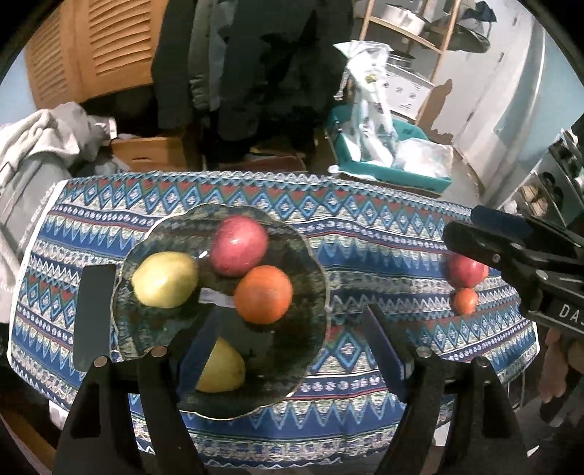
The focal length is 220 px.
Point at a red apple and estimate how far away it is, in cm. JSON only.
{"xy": [239, 249], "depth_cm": 22.7}
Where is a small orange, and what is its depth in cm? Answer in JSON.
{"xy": [464, 300], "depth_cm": 27.3}
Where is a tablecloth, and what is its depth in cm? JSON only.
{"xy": [365, 256], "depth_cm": 29.8}
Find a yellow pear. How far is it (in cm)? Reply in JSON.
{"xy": [164, 280], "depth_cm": 20.5}
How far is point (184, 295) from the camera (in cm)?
22.2
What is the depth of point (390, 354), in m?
0.074
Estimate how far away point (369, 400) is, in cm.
19.5
